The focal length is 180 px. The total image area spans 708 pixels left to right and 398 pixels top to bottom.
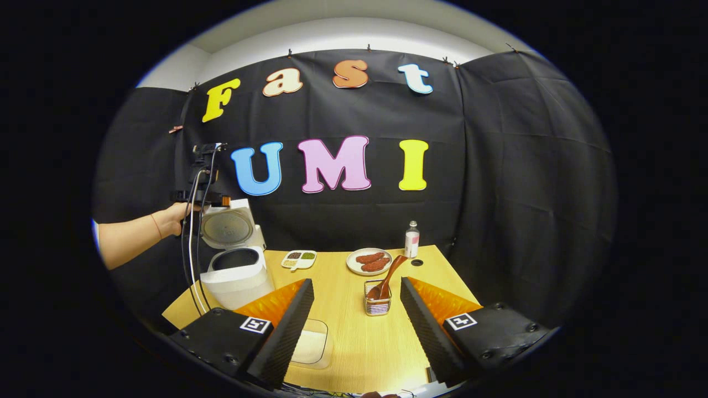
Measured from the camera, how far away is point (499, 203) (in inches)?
27.87

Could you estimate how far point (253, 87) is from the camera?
68.1 cm

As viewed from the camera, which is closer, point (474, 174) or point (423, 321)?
point (423, 321)

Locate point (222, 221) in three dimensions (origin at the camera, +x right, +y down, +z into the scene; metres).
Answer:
(-0.503, 0.080, 0.531)

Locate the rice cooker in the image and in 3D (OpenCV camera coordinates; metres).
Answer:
(237,271), at (-0.343, 0.224, 0.397)

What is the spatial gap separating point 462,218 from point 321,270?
0.873 m

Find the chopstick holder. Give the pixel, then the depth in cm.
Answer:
[377, 303], 40.8 cm

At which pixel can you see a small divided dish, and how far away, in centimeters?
(298, 258), 76.4 centimeters

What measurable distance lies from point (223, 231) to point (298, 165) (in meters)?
0.506

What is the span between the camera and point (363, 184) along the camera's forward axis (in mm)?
889

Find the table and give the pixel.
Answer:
[354,342]

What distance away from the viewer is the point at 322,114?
0.782 metres

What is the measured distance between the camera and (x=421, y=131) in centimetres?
84.0

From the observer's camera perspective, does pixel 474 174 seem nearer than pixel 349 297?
No

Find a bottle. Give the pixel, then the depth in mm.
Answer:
[411,239], 704 mm

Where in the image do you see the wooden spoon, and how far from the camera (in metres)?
[389, 273], 0.466 metres

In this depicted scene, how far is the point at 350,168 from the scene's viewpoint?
0.864 metres

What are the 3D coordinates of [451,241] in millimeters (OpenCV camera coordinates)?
(630, 287, 1018)

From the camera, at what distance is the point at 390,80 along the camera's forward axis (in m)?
0.761

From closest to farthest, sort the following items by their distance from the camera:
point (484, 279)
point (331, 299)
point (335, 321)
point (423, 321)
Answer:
point (423, 321) < point (335, 321) < point (331, 299) < point (484, 279)

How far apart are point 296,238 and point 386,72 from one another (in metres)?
1.217

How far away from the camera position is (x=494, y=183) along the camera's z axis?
732 mm

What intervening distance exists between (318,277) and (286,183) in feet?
1.771
